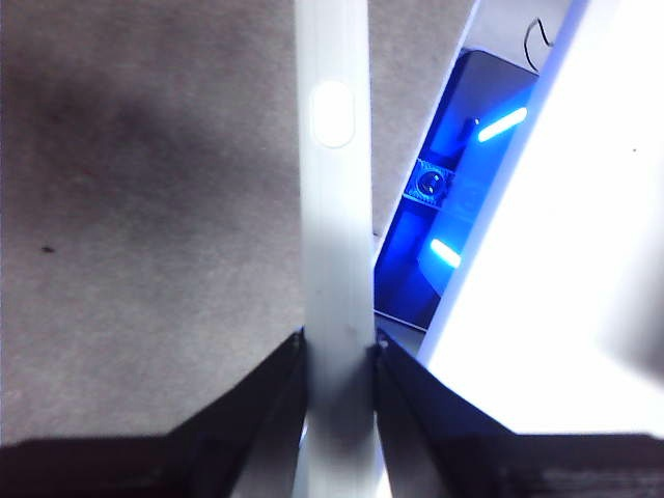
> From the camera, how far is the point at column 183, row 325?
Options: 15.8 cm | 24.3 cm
24.3 cm
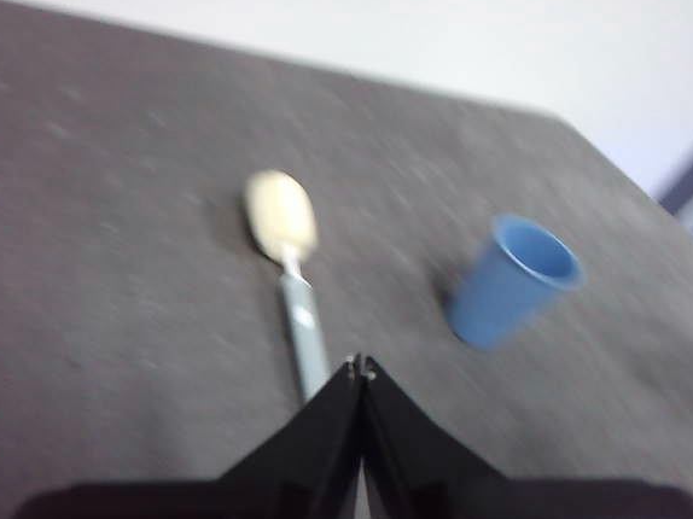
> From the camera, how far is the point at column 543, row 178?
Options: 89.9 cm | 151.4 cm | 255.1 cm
89.9 cm
